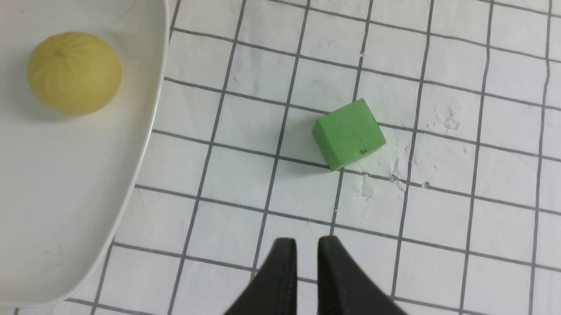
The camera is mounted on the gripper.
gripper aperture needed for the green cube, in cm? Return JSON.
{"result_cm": 4.3}

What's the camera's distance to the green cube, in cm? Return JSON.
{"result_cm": 25.5}

